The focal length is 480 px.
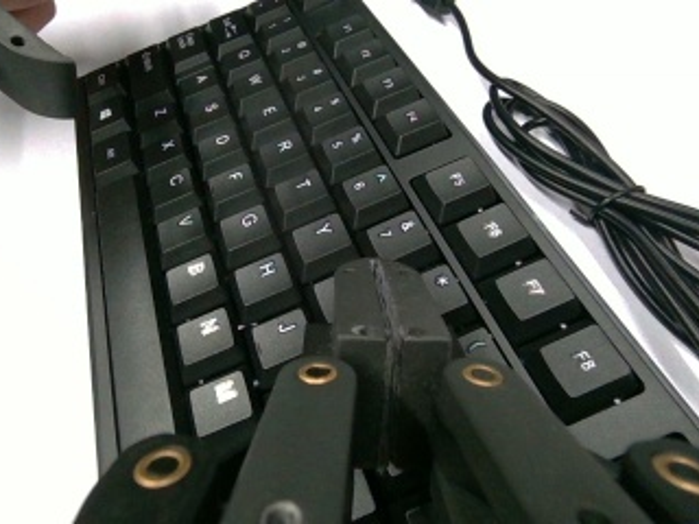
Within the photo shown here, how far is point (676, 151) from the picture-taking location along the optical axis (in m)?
0.154

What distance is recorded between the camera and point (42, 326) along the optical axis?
0.153 metres

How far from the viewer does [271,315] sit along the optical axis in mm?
123

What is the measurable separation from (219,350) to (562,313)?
8.3cm

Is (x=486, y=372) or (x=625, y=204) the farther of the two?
(x=625, y=204)

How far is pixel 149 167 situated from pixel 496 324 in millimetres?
123

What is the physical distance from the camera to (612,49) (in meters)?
0.182

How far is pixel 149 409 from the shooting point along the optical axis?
4.57 inches

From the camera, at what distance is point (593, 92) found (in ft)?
0.565

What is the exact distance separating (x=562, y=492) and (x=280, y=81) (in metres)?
0.160

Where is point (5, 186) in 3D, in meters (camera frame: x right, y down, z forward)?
(-0.146, -0.032, 0.193)

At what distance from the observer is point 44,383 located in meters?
0.142

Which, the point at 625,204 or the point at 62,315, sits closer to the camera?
the point at 625,204

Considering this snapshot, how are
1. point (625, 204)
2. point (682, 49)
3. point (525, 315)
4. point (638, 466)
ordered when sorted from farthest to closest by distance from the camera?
point (682, 49)
point (625, 204)
point (525, 315)
point (638, 466)

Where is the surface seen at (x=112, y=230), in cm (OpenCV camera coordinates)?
(-7.7, -1.0, 15.0)

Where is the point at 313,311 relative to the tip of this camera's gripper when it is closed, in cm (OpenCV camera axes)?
(-1.2, 0.4, 1.1)

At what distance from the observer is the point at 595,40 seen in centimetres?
18.6

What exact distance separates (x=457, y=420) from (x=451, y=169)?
0.286ft

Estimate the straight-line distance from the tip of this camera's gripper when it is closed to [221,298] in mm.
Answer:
41

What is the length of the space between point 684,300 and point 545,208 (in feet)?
0.152

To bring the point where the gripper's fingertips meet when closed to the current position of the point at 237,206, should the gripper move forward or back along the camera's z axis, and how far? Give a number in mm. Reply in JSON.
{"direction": "forward", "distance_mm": 31}

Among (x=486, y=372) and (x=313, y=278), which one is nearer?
(x=486, y=372)

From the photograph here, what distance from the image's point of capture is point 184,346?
0.122 metres

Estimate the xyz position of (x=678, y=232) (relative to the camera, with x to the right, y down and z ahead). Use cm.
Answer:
(8.7, -0.8, 13.0)

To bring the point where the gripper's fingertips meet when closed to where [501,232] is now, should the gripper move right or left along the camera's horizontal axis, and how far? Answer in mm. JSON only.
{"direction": "right", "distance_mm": 35}

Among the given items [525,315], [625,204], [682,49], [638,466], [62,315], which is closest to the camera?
[638,466]

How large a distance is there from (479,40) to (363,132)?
84 mm
